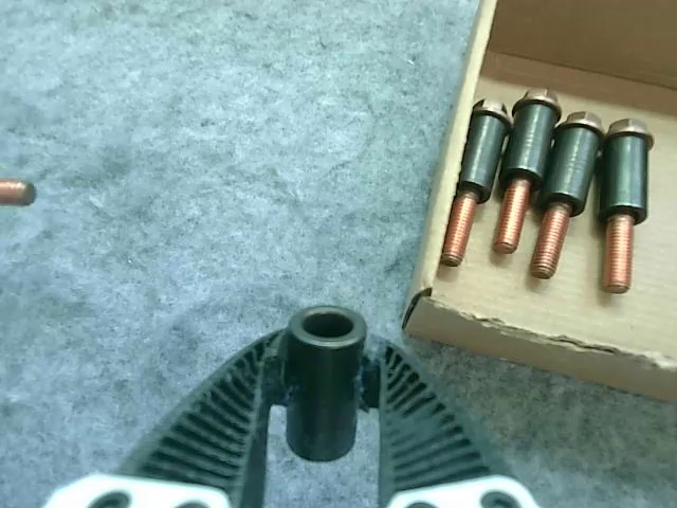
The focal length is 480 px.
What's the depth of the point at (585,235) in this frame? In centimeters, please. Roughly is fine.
20
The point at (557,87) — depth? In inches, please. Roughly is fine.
9
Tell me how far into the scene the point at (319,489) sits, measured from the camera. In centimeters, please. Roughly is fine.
16
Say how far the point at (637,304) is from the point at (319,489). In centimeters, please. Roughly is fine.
14
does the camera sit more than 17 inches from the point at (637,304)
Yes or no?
No.
